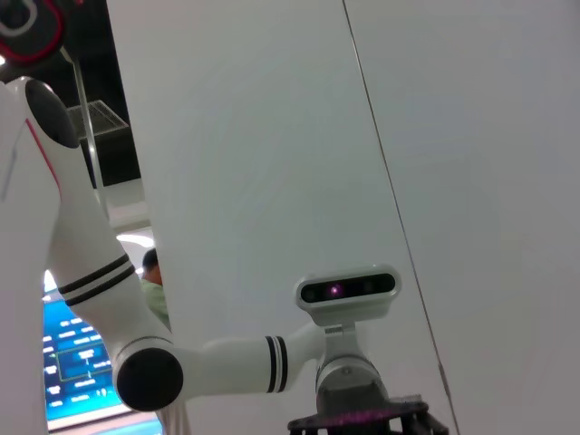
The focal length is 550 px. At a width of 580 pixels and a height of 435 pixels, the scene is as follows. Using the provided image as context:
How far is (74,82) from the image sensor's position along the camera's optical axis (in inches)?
139.86

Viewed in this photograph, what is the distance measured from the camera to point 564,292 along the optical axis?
809 millimetres

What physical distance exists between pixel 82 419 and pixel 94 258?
14.024 ft

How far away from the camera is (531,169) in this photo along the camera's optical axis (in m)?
0.834

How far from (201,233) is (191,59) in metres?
0.293

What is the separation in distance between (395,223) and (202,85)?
0.387m

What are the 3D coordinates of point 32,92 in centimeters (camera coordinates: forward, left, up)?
(44.2, 21.1, 10.1)

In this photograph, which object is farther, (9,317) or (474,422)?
(474,422)

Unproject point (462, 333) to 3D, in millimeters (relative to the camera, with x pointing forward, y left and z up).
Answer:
(818, -246, -169)

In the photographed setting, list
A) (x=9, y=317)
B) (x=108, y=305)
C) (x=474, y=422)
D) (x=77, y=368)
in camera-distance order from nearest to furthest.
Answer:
(x=9, y=317) < (x=108, y=305) < (x=474, y=422) < (x=77, y=368)

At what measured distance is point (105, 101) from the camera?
3.535 m

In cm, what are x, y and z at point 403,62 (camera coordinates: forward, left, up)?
(87.8, -17.1, 25.0)

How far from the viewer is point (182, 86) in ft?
2.991

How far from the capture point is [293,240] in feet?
2.807

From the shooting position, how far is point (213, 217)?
0.873m

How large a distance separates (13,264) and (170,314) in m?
0.550

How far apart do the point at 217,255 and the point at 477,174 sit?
0.421 m

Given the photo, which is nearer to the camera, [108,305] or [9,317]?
[9,317]

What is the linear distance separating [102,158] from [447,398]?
11.106ft

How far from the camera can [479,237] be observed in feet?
2.733

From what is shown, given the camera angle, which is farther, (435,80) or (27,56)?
(435,80)

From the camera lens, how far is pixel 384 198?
2.797 ft

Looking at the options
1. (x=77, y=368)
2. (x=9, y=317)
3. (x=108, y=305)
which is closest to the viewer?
(x=9, y=317)
